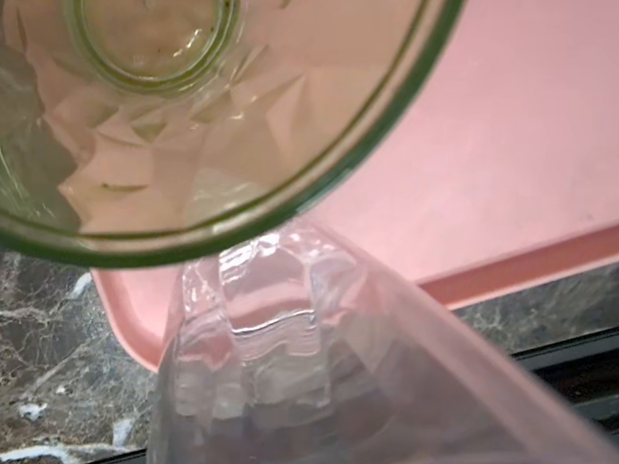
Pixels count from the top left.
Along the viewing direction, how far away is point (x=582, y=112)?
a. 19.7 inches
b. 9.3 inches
b
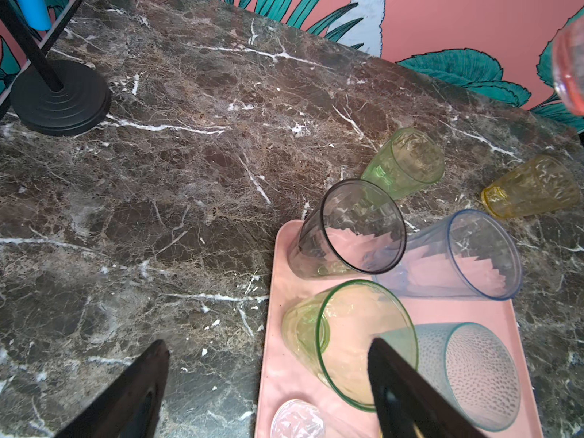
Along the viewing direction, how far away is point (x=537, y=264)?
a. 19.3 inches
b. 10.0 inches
a
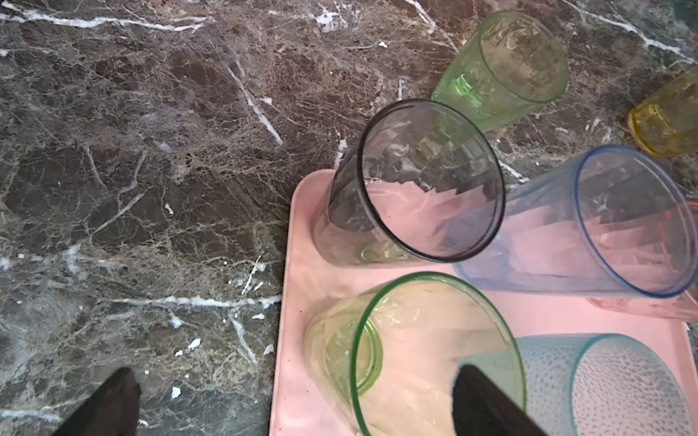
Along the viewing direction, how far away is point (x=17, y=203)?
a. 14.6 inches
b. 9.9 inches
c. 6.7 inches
b
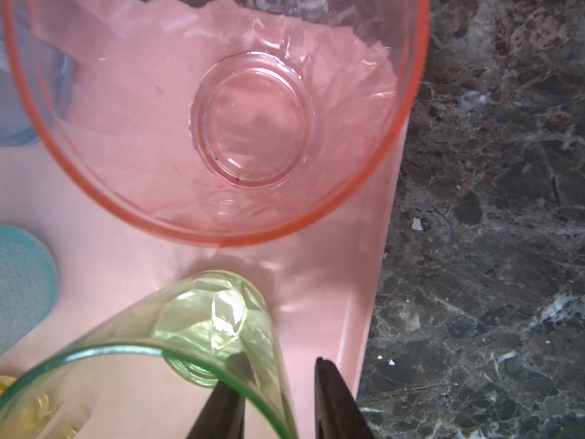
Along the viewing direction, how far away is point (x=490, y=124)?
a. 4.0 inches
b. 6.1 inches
b
